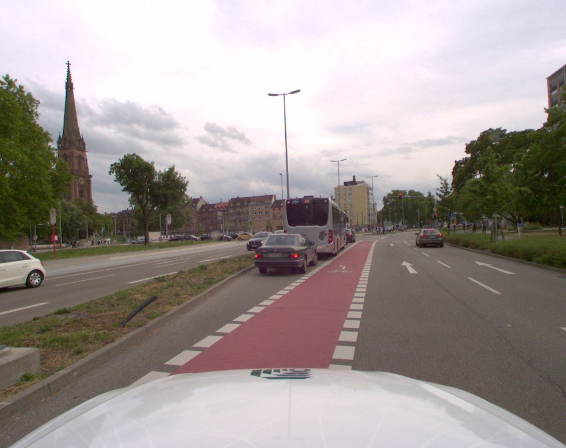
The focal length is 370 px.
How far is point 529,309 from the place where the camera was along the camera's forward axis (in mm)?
6750

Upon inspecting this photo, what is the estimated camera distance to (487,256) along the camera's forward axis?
61.9 ft

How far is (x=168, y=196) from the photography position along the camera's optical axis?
43740mm

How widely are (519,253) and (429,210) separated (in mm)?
42487

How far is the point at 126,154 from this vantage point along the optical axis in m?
42.3

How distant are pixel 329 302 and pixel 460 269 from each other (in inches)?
310

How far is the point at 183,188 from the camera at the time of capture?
45668 millimetres

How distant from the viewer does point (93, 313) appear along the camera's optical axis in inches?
260

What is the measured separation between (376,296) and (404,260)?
10426 millimetres

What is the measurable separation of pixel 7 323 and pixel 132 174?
39718 millimetres

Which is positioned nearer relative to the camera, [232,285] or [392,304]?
[392,304]

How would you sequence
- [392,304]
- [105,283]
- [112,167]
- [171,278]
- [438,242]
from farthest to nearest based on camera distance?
[112,167] > [438,242] > [105,283] > [171,278] > [392,304]

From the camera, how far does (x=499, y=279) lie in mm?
10610

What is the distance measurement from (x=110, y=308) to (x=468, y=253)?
19.6m

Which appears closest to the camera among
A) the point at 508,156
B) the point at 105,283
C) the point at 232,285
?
the point at 232,285

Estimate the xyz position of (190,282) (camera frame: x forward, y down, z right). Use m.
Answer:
(10.57, 1.69, -2.73)

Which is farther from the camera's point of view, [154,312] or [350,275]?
[350,275]

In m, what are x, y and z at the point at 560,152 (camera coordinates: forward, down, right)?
(30.21, -5.65, 22.21)

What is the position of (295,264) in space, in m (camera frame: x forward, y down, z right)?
(12.27, 1.33, 0.38)

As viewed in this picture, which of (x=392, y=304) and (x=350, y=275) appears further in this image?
(x=350, y=275)

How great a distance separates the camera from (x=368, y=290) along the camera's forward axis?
30.1 feet

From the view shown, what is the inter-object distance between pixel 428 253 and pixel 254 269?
12067 millimetres

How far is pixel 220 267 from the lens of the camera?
14.9m
